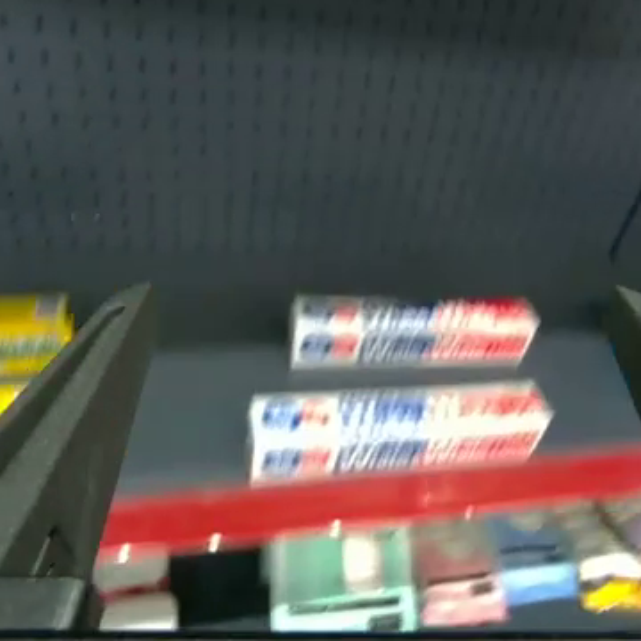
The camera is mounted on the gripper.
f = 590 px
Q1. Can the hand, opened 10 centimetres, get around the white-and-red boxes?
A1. Yes

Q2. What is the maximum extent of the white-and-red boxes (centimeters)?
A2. 21.2 centimetres

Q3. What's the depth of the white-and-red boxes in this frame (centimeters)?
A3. 38.6 centimetres

